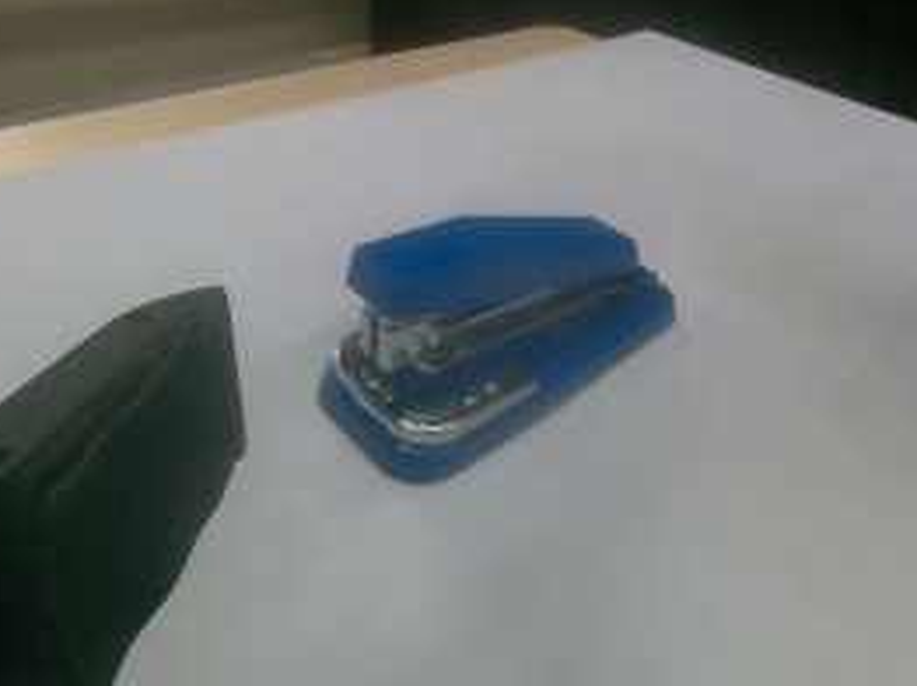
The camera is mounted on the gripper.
### How far does the blue stapler at [516, 302] extend at its longest, in centimetres? Return JSON.
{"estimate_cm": 11.6}

### What's the distance to the blue stapler at [516, 302] from the camera position, in centimetres? Return JSON.
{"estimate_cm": 24.8}

